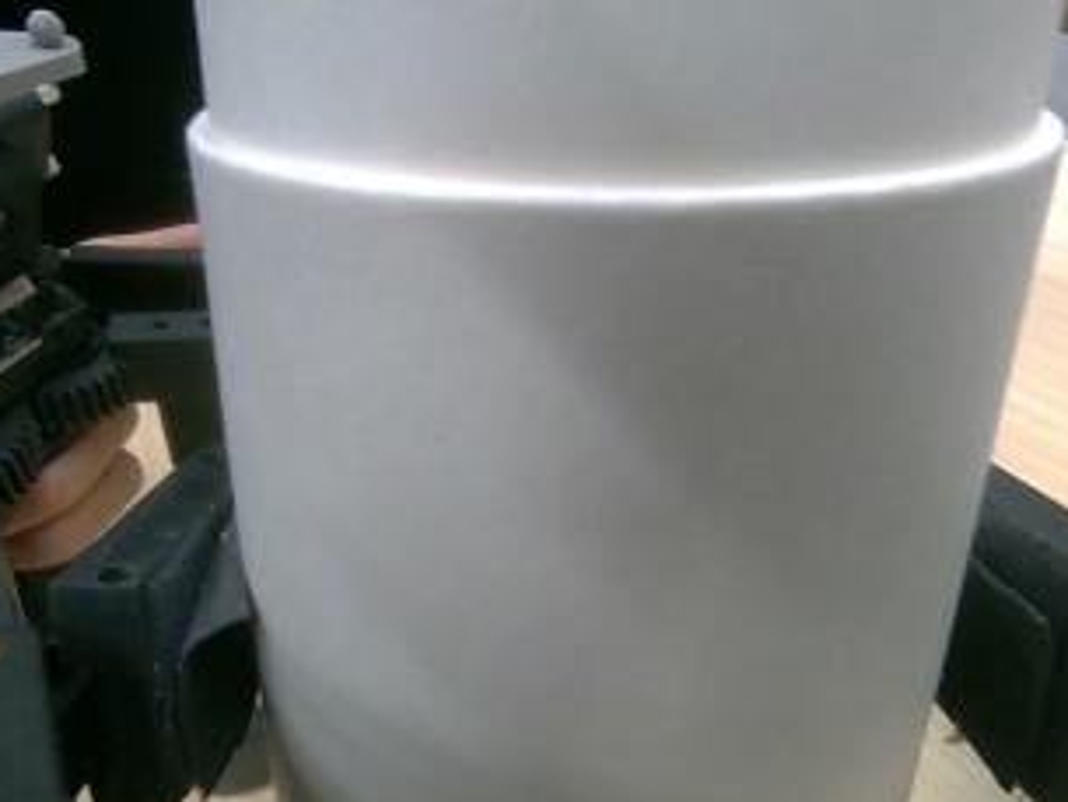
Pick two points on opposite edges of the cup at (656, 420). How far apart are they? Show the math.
Actual size ~ 5.8 cm
Opposite edges: (225, 420), (996, 420)
Size in pixels = 996 - 225 = 771 px
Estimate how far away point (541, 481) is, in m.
0.047
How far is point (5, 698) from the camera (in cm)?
5.7
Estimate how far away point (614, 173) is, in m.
0.041
